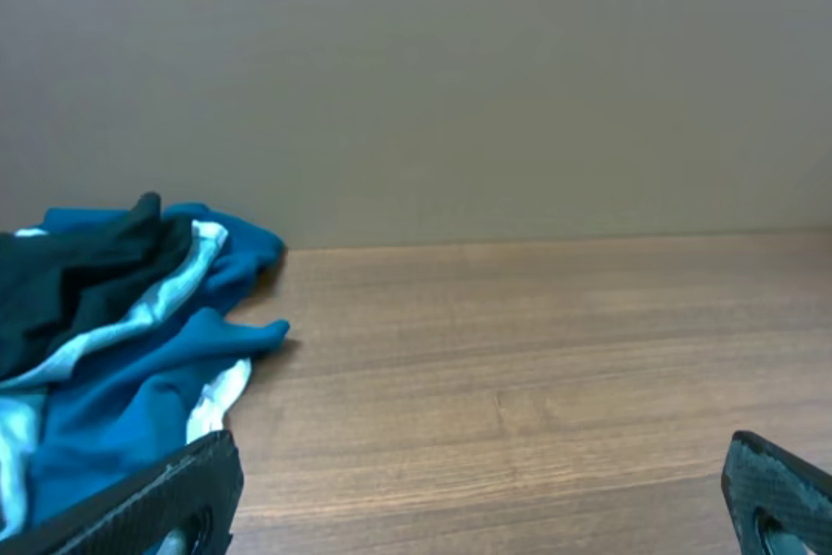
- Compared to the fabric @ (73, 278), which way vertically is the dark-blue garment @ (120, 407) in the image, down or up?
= down
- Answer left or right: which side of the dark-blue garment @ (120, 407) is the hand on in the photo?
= right
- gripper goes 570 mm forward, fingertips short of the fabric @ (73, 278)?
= No.
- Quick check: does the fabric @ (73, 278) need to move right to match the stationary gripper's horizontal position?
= Yes.
